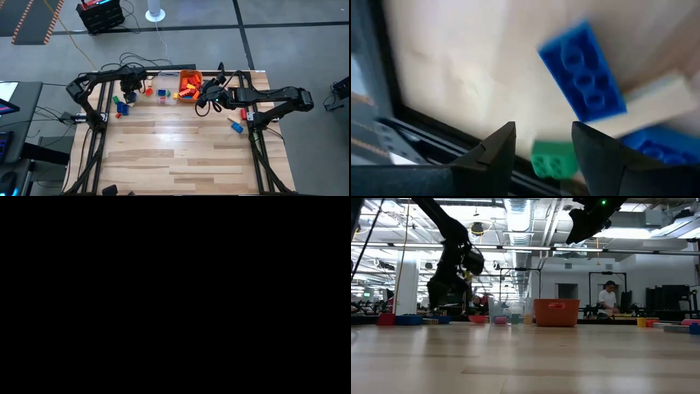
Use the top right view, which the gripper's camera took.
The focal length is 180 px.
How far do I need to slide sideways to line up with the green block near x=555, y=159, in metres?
0.017m right
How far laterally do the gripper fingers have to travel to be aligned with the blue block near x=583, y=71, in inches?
0.9in right
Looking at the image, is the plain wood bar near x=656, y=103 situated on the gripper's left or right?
right
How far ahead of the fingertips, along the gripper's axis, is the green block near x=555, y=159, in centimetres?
about 4.2cm
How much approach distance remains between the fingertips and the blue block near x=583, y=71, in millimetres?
about 11mm
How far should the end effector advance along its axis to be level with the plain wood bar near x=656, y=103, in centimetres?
about 1.2cm
